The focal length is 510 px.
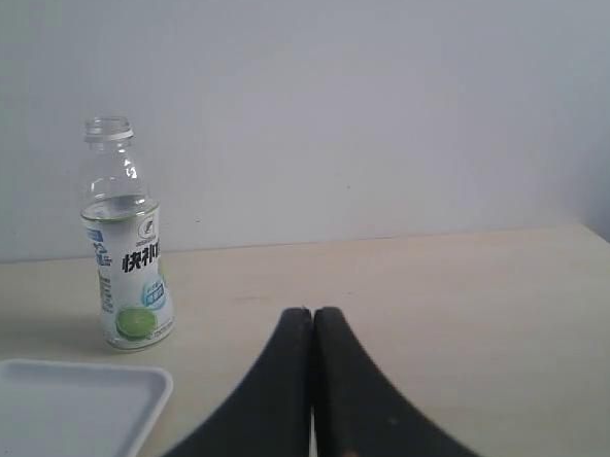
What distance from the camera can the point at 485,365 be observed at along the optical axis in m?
0.472

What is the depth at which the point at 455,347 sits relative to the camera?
49.9 cm

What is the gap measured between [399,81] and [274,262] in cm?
28.7

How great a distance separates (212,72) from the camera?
24.45 inches

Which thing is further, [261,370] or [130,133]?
[130,133]

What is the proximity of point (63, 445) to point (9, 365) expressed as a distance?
131 mm

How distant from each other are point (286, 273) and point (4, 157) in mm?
391

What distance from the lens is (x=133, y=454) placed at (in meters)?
0.394

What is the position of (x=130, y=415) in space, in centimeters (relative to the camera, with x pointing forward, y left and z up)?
(44.0, 14.7, -15.7)

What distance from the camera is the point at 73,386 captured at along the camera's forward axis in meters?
0.477

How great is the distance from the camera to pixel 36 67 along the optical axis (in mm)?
609

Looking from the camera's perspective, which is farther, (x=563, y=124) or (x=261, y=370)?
(x=563, y=124)

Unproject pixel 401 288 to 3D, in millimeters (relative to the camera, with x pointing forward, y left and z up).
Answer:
(607, -114, -71)

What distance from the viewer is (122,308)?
1.645ft

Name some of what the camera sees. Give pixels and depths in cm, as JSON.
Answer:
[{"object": "tray", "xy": [134, 389], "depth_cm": 46.9}, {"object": "bottle", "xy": [125, 254], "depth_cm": 47.9}]

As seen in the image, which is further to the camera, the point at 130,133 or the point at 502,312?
the point at 502,312

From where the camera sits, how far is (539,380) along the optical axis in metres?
0.451

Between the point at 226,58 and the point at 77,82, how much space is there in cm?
18.4
